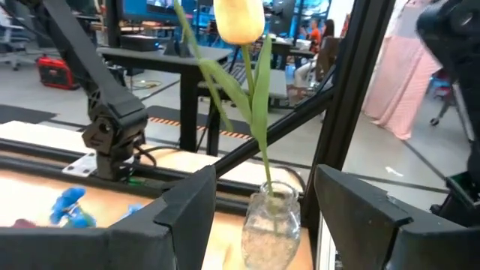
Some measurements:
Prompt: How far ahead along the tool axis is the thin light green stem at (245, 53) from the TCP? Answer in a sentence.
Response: The forward distance from the fingertips along the approach axis to the thin light green stem at (245, 53) is 3.8 in.

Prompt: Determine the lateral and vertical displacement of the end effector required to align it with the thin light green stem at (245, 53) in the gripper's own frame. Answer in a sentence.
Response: The alignment correction needed for the thin light green stem at (245, 53) in gripper coordinates is 0.3 in to the left and 2.1 in up.

